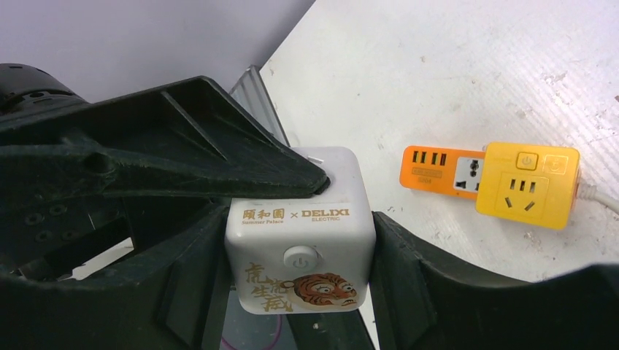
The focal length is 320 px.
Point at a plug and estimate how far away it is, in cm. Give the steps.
Location: (531, 171)
Opposite edges: (520, 222), (536, 145)
Size in pixels = sqrt((536 - 520)**2 + (222 - 145)**2) = 79 px
Real size ~ 5.9 cm
Depth = focal length * real size / size in pixels = 320 * 5.9 / 79 = 23.9 cm
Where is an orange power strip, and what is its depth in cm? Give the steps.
Location: (441, 170)
Opposite edges: (437, 192), (445, 148)
Size in pixels = sqrt((445 - 437)**2 + (192 - 148)**2) = 45 px
Real size ~ 4.7 cm
Depth = focal length * real size / size in pixels = 320 * 4.7 / 45 = 33.4 cm
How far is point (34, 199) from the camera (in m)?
0.10
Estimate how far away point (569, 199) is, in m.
0.22
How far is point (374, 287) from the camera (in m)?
0.12
